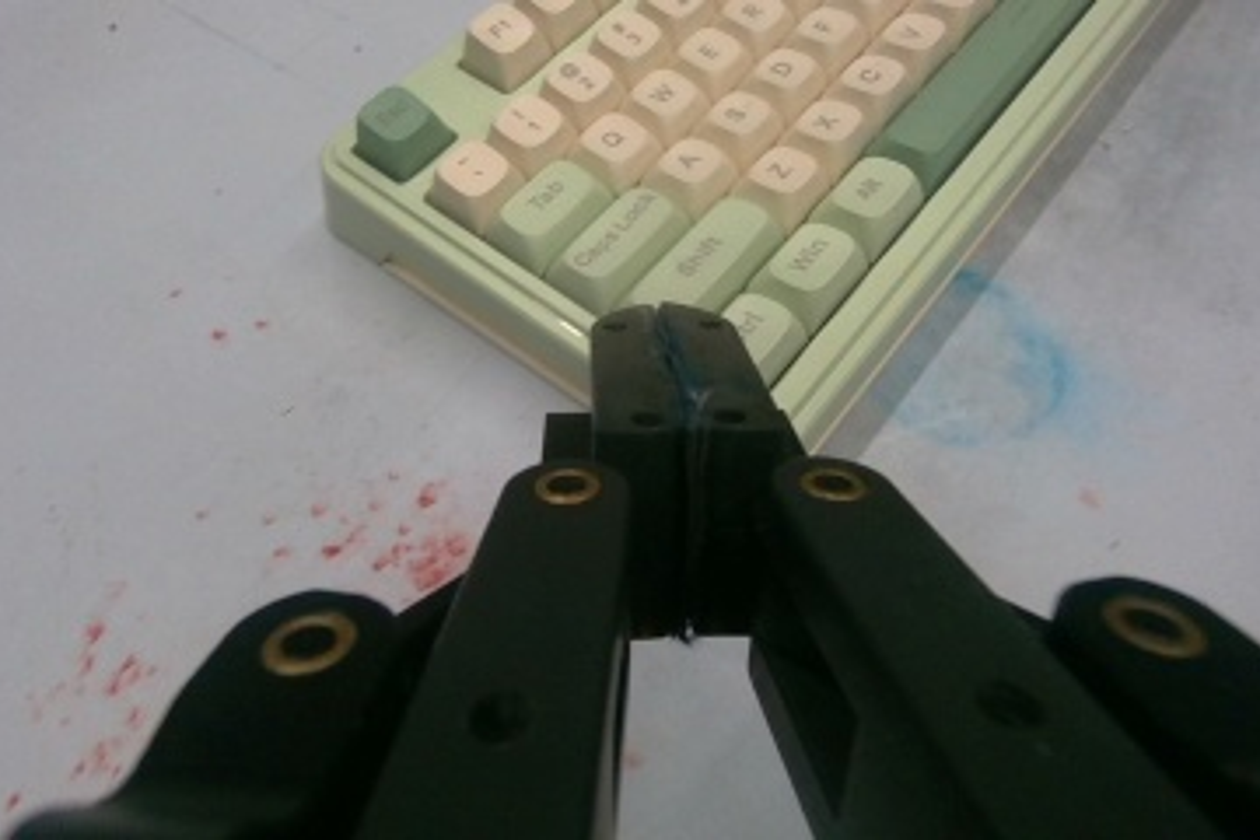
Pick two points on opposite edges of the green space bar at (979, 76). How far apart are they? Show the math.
Real size ~ 1.6 cm
Endpoints: (955, 56), (1006, 99)
Size in the image = sqrt((1006 - 955)**2 + (99 - 56)**2) = 67 px
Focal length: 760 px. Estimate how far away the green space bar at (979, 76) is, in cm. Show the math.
Depth = focal length * real size / size in the image = 760 * 1.6 / 67 = 18.1 cm
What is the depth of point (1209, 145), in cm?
19.7
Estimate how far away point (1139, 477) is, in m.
0.159
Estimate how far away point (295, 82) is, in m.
0.256
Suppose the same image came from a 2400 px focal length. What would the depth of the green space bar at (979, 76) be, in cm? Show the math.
Depth = focal length * real size / size in the image = 2400 * 1.6 / 67 = 57.3 cm
